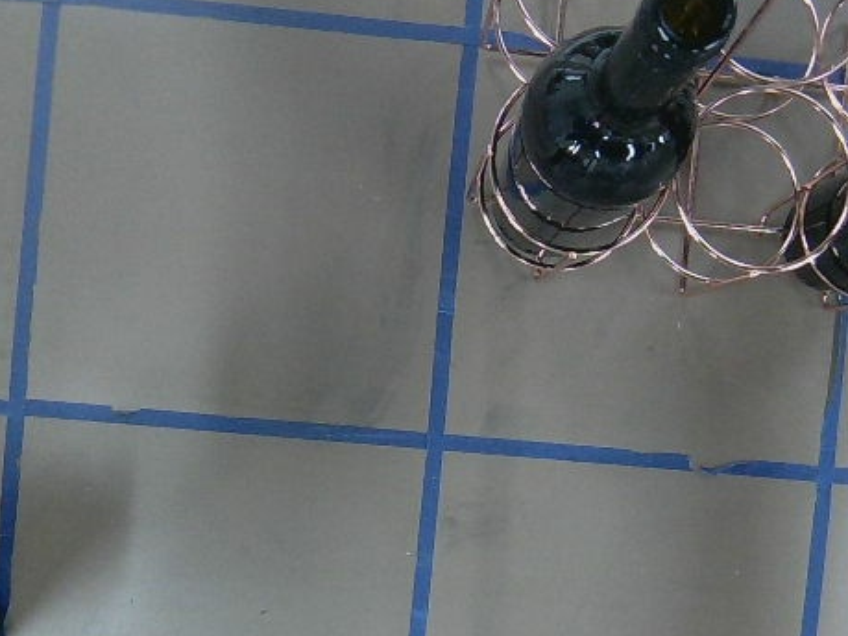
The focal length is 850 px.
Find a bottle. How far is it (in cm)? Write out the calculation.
Pixel: (606, 121)
Opposite edges: (535, 73), (690, 144)
Size in the image = √((690 − 535)² + (144 − 73)²) = 170 px
True size ≈ 6.9 cm
Depth = focal length × true size ÷ size in the image = 850 × 6.9 ÷ 170 = 34.5 cm
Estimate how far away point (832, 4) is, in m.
0.505
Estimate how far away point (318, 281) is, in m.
0.499
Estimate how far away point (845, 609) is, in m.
0.520
